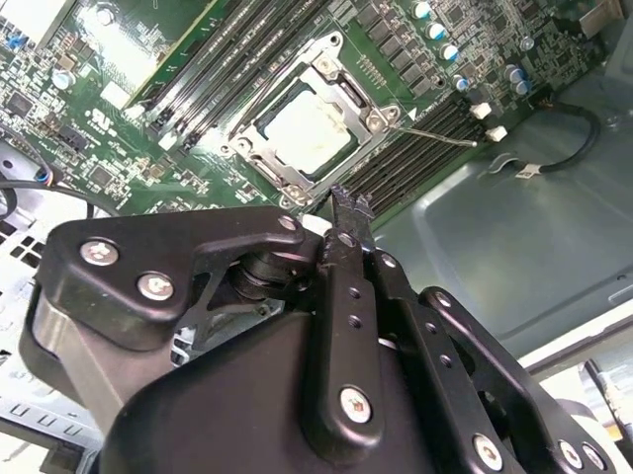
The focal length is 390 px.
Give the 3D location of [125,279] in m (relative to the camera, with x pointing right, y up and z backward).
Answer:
(-0.033, -0.008, -0.067)

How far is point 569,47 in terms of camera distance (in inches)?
9.00

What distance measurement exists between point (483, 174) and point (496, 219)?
0.045m

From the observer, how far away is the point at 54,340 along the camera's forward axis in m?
0.070

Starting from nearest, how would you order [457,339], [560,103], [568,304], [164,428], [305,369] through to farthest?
[164,428] < [305,369] < [457,339] < [568,304] < [560,103]

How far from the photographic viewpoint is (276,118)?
0.236 m

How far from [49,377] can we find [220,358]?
3.8 centimetres

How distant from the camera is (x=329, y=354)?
0.232ft

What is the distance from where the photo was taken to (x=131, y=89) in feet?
0.752

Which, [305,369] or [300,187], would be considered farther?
[300,187]

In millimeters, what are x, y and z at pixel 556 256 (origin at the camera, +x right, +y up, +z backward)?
(114, -10, -184)

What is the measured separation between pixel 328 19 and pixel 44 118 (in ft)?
0.592

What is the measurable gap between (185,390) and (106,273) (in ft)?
0.080

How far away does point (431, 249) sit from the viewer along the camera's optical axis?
244mm

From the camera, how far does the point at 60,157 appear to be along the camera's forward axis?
0.250m

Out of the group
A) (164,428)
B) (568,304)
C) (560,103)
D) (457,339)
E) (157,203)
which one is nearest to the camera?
(164,428)

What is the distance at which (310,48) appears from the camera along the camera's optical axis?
0.221 m

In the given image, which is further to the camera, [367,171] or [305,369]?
[367,171]

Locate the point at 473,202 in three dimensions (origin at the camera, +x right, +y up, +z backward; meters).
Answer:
(0.100, 0.020, -0.247)

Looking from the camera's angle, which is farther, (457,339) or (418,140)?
(418,140)

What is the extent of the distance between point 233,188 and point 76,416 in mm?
194

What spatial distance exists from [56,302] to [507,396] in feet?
0.324

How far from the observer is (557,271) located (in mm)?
179
